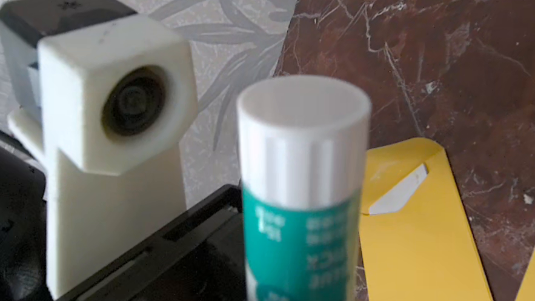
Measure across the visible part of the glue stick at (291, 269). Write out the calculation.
True span ≈ 2.2 cm
Edge pixels: (245, 266), (354, 275)
Span in pixels = √((354 − 245)² + (275 − 266)²) = 109 px
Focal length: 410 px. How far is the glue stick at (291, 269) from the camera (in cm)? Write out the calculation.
Distance = focal length × true span / span in pixels = 410 × 2.2 / 109 = 8.3 cm
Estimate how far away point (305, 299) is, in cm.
7.9
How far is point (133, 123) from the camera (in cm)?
10.8
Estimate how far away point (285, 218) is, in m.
0.073
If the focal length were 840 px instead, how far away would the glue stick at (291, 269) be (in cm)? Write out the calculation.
Distance = focal length × true span / span in pixels = 840 × 2.2 / 109 = 17.0 cm
